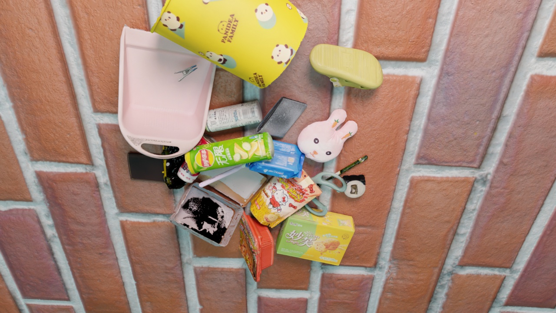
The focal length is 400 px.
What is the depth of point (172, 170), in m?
1.097
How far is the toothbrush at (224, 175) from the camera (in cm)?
109.6
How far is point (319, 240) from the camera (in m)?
1.201
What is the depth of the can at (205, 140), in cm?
108.7
